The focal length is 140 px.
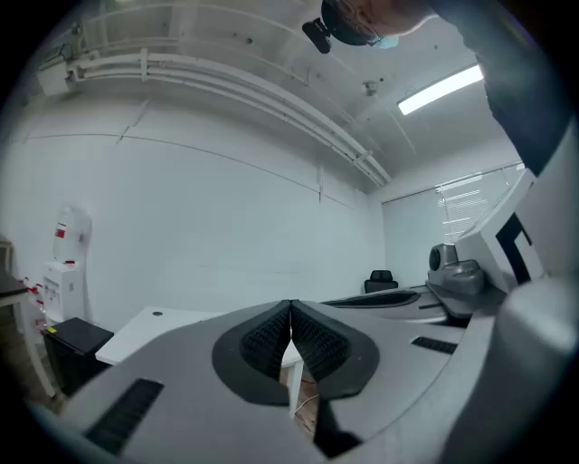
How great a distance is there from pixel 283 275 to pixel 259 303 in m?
0.366

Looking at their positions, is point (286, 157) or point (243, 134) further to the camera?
point (286, 157)

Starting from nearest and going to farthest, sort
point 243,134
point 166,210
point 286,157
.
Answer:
point 166,210
point 243,134
point 286,157

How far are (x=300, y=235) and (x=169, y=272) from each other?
1315mm

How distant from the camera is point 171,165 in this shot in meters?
0.949

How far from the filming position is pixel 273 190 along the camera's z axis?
145.8 cm

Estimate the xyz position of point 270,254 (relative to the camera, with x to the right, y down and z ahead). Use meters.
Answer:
(-0.180, 0.213, 1.332)

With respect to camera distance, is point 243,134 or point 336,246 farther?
point 336,246

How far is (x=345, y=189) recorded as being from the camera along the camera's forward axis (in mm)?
2148

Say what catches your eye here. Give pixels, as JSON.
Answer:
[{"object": "desk", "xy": [145, 328]}]

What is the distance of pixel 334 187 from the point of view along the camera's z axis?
201.3 cm

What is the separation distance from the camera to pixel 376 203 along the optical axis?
2.323 metres

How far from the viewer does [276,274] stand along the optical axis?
132.4cm

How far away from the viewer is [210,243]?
3.501 ft

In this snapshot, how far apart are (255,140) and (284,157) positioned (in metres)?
0.418

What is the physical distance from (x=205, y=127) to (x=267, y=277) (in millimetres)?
1757

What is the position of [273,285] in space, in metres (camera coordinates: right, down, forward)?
(-0.152, 0.523, 1.287)

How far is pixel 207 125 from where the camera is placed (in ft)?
3.809
